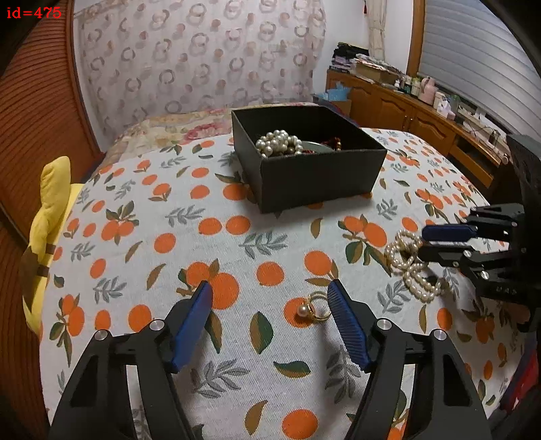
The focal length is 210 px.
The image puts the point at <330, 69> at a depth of 66.1 inches.
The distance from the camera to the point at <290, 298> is 5.3 inches.
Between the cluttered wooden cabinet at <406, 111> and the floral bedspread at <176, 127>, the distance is 61.6 inches.
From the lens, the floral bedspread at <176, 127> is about 39.7 inches away.
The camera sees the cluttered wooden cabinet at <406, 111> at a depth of 43.3 inches.
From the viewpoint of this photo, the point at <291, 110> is 9.2 inches away.
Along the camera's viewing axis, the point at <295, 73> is 64.7 inches out.
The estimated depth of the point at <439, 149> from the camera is 37.7 inches.
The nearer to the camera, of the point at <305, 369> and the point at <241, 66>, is the point at <305, 369>.
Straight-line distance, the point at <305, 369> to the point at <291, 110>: 10.6 inches.
